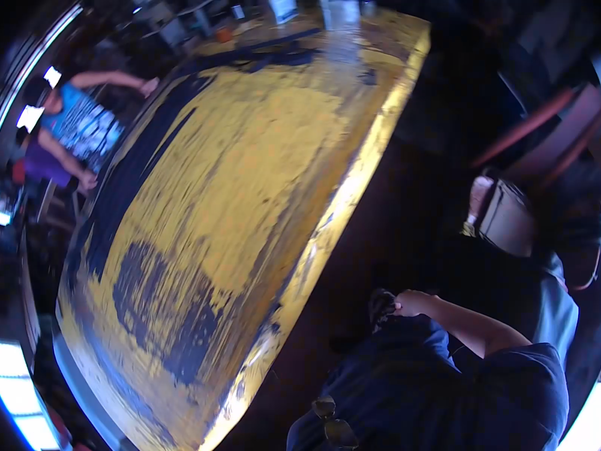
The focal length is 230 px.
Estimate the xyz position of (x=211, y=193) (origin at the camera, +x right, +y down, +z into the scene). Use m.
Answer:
(-0.246, -0.090, 0.602)

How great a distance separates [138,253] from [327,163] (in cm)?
64.3

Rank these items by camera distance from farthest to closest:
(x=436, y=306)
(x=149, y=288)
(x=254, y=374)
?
(x=149, y=288) → (x=254, y=374) → (x=436, y=306)

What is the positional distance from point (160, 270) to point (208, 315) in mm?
212

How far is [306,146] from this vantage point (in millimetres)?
580

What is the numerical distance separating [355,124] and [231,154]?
0.355 metres

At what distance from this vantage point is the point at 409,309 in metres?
0.454

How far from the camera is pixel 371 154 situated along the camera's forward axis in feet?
1.828

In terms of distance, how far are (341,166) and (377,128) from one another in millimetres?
170

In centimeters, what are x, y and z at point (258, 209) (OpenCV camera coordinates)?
(-10.2, -4.0, 55.7)

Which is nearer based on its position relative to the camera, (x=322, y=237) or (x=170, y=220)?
(x=322, y=237)

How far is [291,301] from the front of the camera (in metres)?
0.505

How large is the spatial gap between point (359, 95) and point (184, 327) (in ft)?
2.682

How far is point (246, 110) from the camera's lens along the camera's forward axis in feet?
2.200

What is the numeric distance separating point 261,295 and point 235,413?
1.211 feet

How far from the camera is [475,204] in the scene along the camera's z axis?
0.727 metres

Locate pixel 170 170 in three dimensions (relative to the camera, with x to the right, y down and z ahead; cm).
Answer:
(-43.5, -18.6, 66.6)

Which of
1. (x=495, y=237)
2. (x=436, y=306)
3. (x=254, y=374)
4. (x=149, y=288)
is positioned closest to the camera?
(x=436, y=306)

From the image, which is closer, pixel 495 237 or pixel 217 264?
pixel 217 264

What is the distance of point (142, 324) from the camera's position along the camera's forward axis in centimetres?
54.5

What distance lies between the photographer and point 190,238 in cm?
57.9

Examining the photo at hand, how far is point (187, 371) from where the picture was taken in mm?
486
